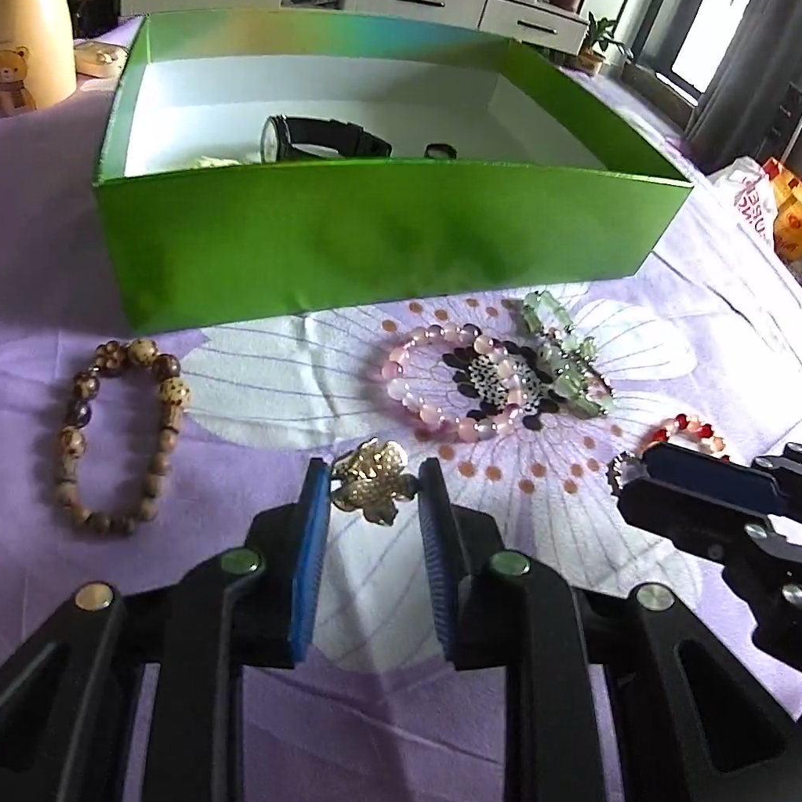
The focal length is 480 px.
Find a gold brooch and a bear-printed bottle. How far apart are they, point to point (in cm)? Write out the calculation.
Gold brooch: pixel (372, 491), depth ≈ 11.8 cm
Bear-printed bottle: pixel (27, 41), depth ≈ 22.7 cm
Difference in the image plane ≈ 35.9 cm
Depth difference = 22.7 - 11.8 = 10.9 cm
Straight-line distance = √(difference in the image plane² + depth difference²) = √(35.9² + 10.9²) = 37.5 cm
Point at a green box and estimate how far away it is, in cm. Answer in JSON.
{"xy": [372, 244], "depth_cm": 17.6}
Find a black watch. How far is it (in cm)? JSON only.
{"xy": [325, 139], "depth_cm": 26.9}
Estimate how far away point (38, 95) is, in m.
0.265
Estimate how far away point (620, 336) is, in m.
0.229
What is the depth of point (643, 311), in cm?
24.7
